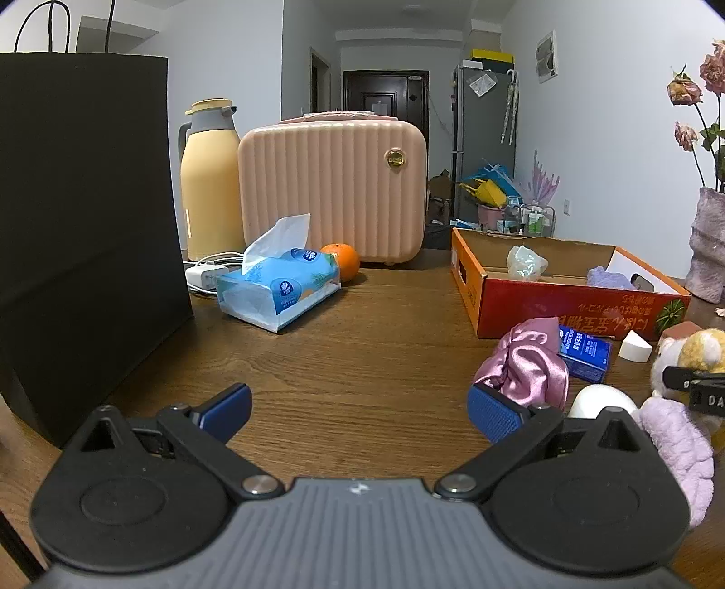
As for the surface at 373,160 and the surface at 327,323, the farther away is the surface at 373,160.
Along the camera's viewing axis, the surface at 320,447 is 22 centimeters out.
The surface at 541,465 lies at roughly 6 centimeters from the camera.
The surface at 289,205 is at a depth of 52 centimeters.
